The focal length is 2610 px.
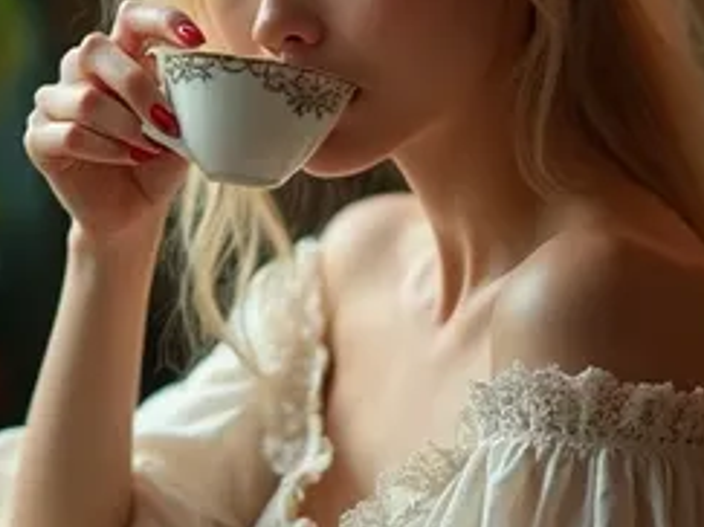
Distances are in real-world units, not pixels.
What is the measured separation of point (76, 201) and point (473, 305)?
278mm

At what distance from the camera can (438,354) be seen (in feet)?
5.91

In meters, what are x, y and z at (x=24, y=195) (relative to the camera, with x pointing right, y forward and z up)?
(-0.40, 3.18, 0.08)

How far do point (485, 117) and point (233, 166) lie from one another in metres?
0.26

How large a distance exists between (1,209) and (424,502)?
1.67 meters

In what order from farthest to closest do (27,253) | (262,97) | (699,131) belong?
1. (27,253)
2. (699,131)
3. (262,97)

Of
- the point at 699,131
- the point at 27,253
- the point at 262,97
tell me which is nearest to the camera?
the point at 262,97

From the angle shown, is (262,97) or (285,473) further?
(285,473)

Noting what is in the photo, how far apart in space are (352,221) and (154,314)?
4.23 ft

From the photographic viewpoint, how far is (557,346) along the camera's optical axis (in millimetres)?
1545

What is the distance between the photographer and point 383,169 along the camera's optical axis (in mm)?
2700

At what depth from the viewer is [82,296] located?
1784 mm

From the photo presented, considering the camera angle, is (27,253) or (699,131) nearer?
(699,131)

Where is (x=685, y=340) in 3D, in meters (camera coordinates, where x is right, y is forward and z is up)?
(0.20, 1.57, -0.05)

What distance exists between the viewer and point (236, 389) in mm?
1932

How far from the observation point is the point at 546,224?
1705 millimetres

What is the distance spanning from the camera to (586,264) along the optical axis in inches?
61.7

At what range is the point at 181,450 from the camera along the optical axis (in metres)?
1.89

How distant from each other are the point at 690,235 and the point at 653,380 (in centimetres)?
18

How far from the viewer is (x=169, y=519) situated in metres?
1.82

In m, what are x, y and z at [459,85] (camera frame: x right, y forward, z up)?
(0.07, 1.69, 0.12)

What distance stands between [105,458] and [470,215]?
11.8 inches

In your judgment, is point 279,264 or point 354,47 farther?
point 279,264
